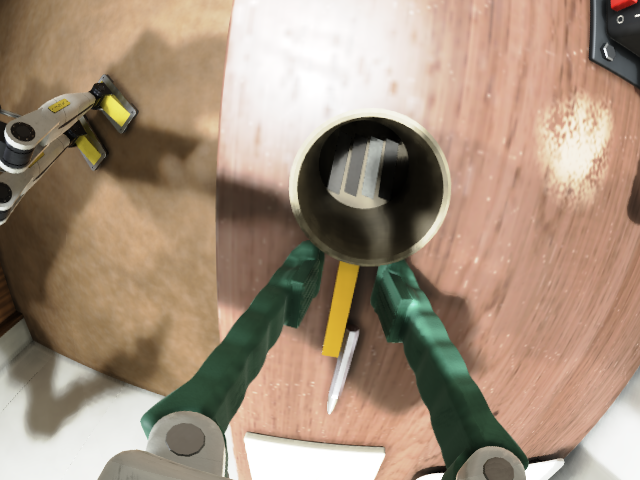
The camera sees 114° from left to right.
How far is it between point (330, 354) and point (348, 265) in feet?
0.231

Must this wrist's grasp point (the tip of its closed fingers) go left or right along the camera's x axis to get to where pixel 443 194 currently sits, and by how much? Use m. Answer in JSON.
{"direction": "right", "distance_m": 0.030}

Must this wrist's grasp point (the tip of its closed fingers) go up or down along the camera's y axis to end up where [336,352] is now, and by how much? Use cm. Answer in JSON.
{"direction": "down", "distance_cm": 5.8}

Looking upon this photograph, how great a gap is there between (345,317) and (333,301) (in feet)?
0.047

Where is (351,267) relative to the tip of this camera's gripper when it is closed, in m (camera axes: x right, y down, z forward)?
(0.003, -0.003, 0.012)

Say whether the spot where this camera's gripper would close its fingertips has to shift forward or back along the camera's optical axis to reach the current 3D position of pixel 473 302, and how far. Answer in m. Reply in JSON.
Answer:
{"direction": "forward", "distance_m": 0.027}

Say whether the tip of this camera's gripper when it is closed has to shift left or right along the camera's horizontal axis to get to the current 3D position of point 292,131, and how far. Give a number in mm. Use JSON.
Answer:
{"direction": "left", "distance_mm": 31}

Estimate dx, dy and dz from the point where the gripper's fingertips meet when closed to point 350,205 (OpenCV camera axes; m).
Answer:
(0.002, -0.039, 0.007)

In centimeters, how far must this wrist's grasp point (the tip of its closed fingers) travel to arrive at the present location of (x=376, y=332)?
6.7

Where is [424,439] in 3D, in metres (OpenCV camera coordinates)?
(0.103, 0.196, 0.264)

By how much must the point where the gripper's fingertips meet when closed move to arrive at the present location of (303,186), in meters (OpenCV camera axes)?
(-0.022, -0.041, -0.046)

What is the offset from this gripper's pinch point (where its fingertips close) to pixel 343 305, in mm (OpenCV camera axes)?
(-1, 22, 22)

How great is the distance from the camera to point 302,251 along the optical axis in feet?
0.525

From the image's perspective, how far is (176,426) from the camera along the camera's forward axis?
0.061 m

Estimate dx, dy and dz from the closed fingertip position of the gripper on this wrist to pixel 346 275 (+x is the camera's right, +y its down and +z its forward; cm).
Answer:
(0.0, 0.2, 1.4)

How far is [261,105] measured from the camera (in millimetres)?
168

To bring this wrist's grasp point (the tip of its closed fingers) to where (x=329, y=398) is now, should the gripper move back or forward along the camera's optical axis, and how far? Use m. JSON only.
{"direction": "forward", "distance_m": 0.062}

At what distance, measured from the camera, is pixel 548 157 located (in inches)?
6.32

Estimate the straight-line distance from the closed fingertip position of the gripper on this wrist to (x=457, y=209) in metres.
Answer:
0.076
